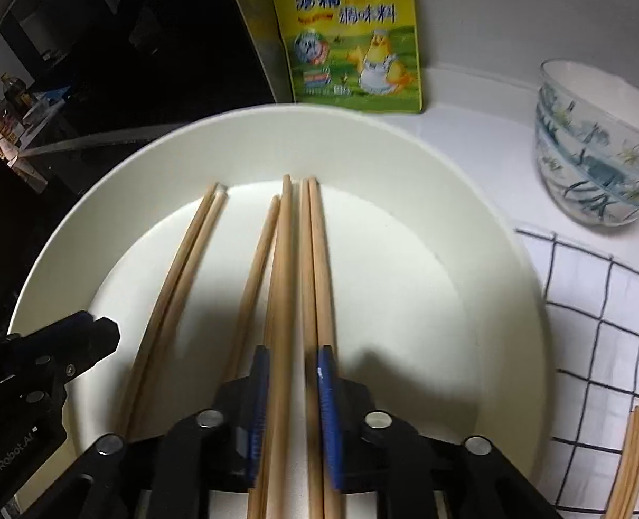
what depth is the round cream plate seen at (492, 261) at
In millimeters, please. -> 122 mm.
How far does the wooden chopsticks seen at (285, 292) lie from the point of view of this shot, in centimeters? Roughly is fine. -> 17 cm.
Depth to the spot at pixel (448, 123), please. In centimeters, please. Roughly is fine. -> 27 cm.
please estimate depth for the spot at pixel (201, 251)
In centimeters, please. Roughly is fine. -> 20 cm.
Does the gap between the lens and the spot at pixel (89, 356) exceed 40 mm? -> Yes.
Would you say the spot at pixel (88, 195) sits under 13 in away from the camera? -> Yes.
